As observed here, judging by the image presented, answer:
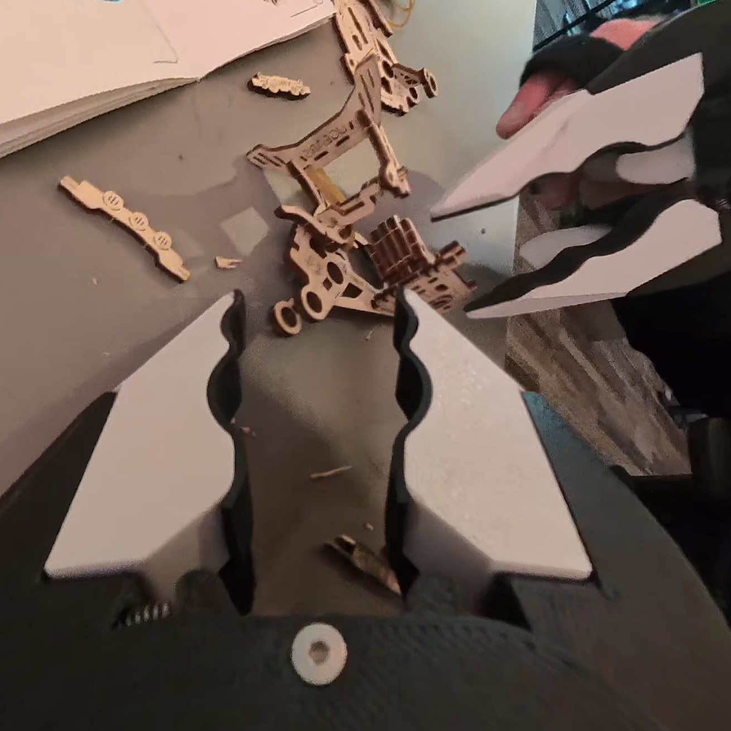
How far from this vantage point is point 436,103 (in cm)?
28.4

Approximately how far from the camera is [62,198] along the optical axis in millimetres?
113

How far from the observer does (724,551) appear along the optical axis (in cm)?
29.2

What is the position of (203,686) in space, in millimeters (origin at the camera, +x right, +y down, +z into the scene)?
(-17, 33, 47)

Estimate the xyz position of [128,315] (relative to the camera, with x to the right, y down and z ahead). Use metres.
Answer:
(-0.069, -0.014, 0.123)

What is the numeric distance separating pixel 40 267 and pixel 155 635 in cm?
10.1

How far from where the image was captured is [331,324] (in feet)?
0.607

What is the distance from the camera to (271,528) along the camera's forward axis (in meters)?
0.150

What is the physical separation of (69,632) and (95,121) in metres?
0.133

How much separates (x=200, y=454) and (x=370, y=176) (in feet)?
0.600

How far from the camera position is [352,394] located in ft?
0.620

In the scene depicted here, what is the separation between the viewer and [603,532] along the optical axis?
7.1cm

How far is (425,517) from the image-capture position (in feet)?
0.231

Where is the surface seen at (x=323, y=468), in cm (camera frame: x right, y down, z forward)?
(-1.7, 3.8, 17.1)

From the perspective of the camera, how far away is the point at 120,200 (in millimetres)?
122
